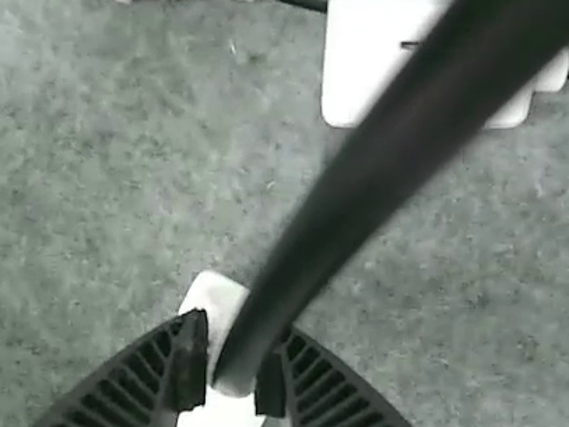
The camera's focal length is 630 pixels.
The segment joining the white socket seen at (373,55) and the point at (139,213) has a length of 2.9 inches.
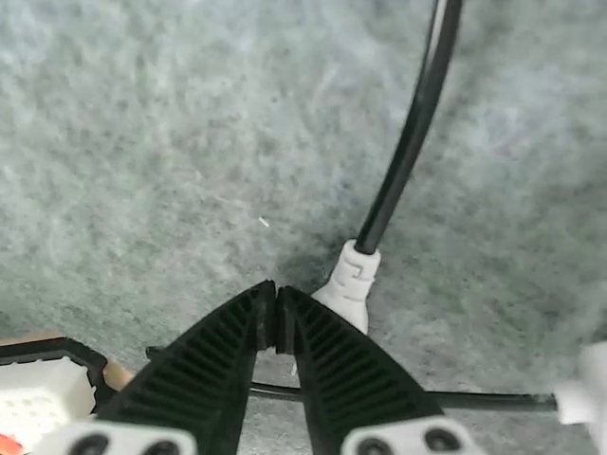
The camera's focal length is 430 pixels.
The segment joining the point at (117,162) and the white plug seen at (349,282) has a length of 2.6 inches.
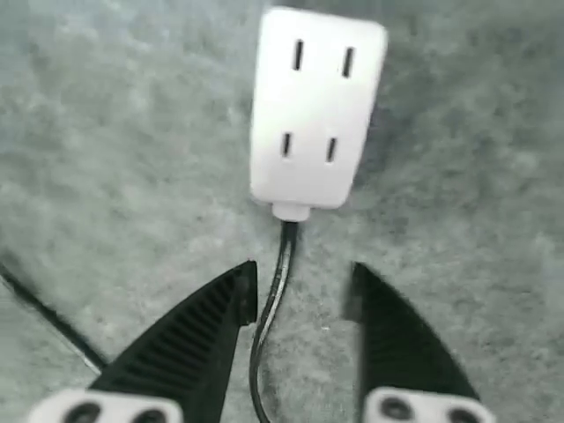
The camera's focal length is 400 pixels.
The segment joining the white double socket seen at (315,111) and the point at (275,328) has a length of 3.5 inches.
